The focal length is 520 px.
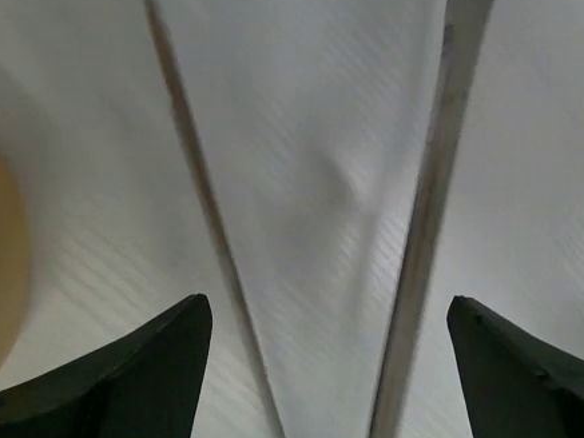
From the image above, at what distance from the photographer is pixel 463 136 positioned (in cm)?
19.5

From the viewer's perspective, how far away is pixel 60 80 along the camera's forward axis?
171 millimetres

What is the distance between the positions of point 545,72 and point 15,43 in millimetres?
183

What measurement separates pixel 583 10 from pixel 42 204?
8.13 inches

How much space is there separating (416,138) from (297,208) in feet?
0.169

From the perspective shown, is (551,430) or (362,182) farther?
(362,182)

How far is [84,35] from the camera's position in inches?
6.65

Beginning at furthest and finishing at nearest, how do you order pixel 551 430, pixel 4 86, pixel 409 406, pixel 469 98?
pixel 409 406 → pixel 469 98 → pixel 4 86 → pixel 551 430

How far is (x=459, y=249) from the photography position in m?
0.207

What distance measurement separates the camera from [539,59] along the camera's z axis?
0.629ft

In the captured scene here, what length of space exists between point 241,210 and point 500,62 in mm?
111

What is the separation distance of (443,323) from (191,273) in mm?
105

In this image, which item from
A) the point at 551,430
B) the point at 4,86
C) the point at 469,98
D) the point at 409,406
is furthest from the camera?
the point at 409,406

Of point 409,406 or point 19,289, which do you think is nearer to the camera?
point 19,289

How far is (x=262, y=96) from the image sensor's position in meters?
0.181

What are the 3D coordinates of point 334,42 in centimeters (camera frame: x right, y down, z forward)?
(1.5, -6.0, 18.0)

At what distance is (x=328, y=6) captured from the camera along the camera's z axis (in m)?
0.177

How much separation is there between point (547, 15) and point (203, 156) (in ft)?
0.448

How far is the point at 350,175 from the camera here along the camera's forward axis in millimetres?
192

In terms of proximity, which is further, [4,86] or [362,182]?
[362,182]

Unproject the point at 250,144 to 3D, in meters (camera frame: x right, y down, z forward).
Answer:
(-0.014, -0.026, 0.184)

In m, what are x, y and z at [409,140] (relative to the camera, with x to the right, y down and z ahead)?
(0.044, -0.029, 0.192)

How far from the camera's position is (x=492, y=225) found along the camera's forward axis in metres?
0.206
